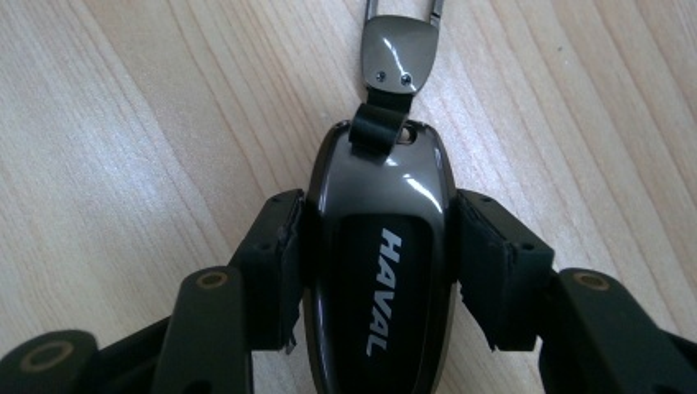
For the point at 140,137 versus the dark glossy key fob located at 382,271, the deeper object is the point at 140,137.
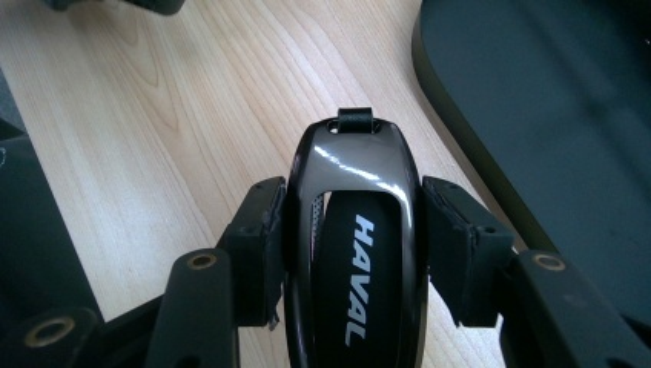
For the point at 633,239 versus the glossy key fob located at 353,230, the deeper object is the point at 633,239.
